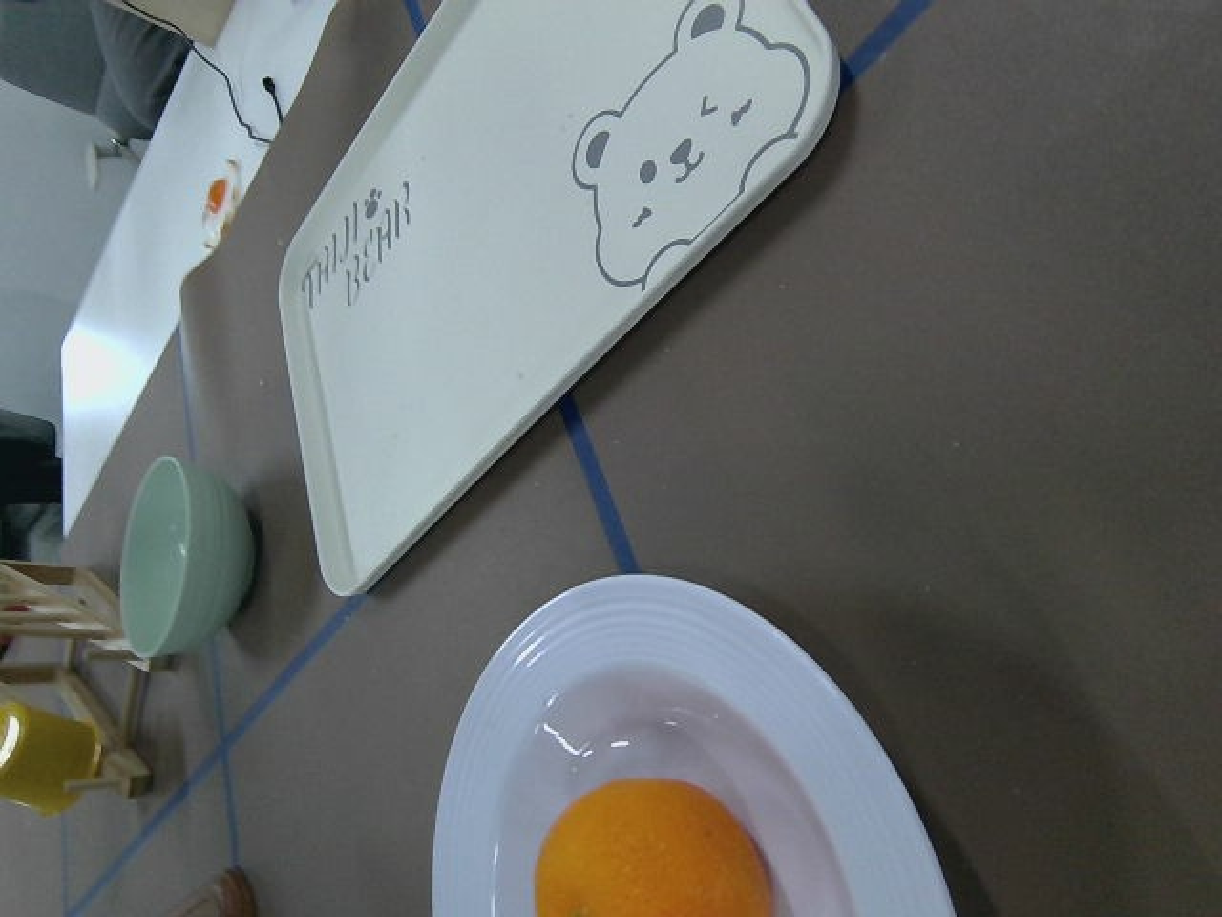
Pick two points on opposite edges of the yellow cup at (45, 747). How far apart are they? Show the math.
True span ~ 6.8 cm
Edges: (28, 805), (55, 716)
Apparent span = sqrt((55 - 28)**2 + (805 - 716)**2) = 93 px
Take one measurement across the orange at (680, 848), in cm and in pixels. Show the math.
True span ~ 6.6 cm
Edges: (541, 848), (757, 848)
Apparent span = 757 - 541 = 216 px
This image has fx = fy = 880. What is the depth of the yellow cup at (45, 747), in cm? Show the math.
Depth = focal length * true span / apparent span = 880 * 6.8 / 93 = 64.3 cm
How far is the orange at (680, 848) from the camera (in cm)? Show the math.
Depth = focal length * true span / apparent span = 880 * 6.6 / 216 = 26.9 cm
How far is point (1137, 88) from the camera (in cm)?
23.4
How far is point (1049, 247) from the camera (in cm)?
24.5
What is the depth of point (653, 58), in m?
0.375
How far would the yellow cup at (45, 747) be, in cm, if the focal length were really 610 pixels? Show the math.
Depth = focal length * true span / apparent span = 610 * 6.8 / 93 = 44.6 cm
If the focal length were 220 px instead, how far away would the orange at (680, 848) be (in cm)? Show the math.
Depth = focal length * true span / apparent span = 220 * 6.6 / 216 = 6.7 cm
